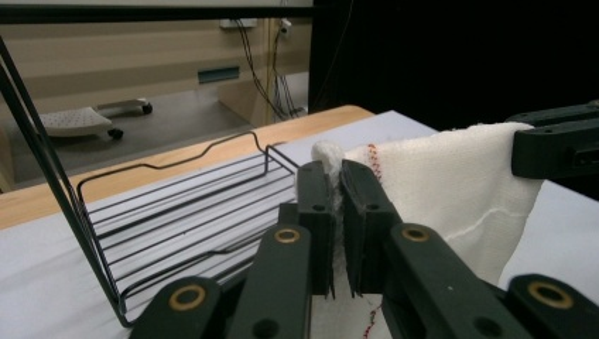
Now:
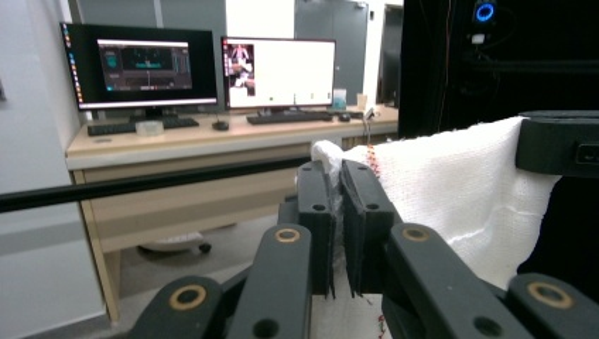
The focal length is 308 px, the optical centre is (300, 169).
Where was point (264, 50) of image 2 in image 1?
out of view
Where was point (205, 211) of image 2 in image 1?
[104, 81]
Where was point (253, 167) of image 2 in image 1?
[147, 12]
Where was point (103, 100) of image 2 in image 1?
out of view
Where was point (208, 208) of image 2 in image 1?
[107, 78]
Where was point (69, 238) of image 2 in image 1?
out of view
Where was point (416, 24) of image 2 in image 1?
out of view
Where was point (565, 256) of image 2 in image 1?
[448, 116]
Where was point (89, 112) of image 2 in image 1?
out of view
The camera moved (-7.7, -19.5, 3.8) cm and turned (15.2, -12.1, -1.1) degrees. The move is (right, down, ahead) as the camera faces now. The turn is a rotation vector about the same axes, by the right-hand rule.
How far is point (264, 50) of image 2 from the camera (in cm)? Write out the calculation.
In image 1: out of view, so can't triangulate
Depth: about 154.7 cm
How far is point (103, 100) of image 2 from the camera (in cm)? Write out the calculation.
In image 1: out of view, so can't triangulate
Depth: about 136.4 cm
